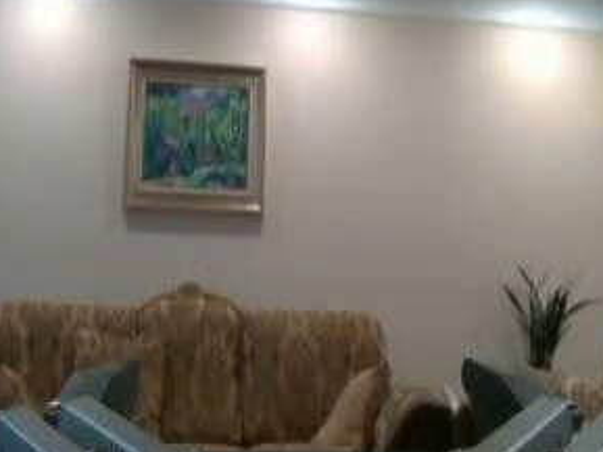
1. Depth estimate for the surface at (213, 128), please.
The camera is 3.85 meters from the surface at (213, 128).
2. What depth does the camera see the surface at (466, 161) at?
It's roughly 4.12 meters from the lens.
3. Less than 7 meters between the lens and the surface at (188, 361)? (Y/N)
Y.
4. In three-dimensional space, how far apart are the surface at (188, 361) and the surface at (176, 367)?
They're about 0.07 meters apart.
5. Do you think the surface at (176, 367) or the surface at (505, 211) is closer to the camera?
Closer: the surface at (176, 367)
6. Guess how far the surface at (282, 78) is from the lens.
Roughly 3.96 meters from the viewpoint.
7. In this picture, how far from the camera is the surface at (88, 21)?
Its depth is about 3.77 meters.
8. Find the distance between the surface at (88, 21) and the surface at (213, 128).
Roughly 0.86 meters.
